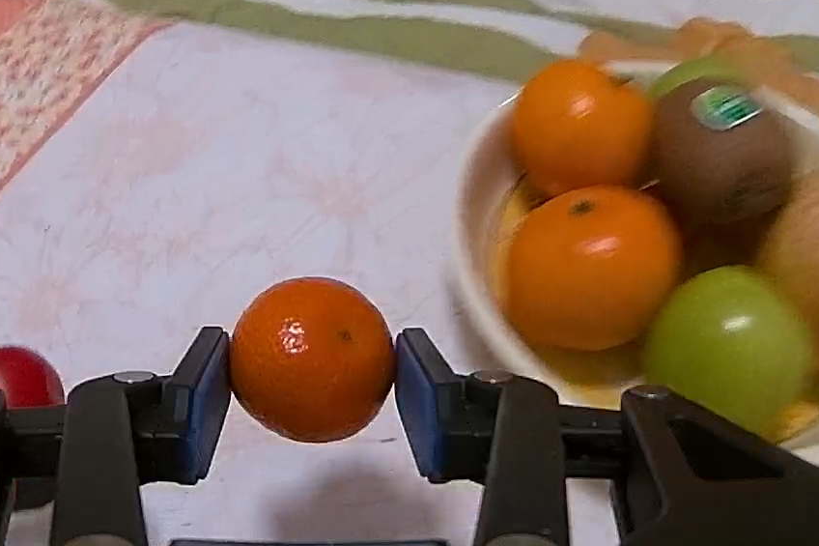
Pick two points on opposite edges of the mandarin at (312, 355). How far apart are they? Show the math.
True size ≈ 3.3 cm
Edges: (312, 277), (312, 442)
Size in the image = 442 - 277 = 165 px
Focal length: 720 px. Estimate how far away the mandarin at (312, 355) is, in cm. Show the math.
Distance = focal length · true size / size in the image = 720 · 3.3 / 165 = 14.4 cm
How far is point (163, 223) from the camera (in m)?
0.305
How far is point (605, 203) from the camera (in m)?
0.218
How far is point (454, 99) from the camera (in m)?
0.351
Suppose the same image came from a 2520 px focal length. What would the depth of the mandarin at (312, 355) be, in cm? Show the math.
Distance = focal length · true size / size in the image = 2520 · 3.3 / 165 = 50.4 cm
